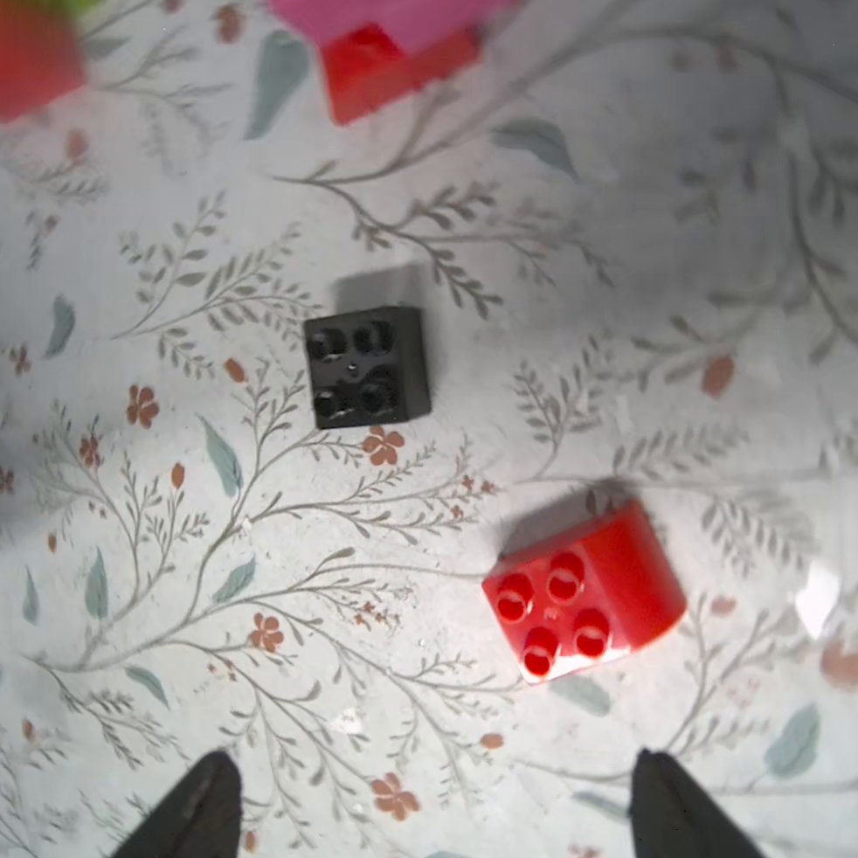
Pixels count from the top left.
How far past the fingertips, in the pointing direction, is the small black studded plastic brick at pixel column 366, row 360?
Close to 0.106 meters.
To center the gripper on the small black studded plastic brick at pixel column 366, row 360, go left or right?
My answer: left.
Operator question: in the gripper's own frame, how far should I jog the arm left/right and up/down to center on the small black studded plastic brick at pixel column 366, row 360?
Move 0.024 meters to the left and 0.032 meters up.
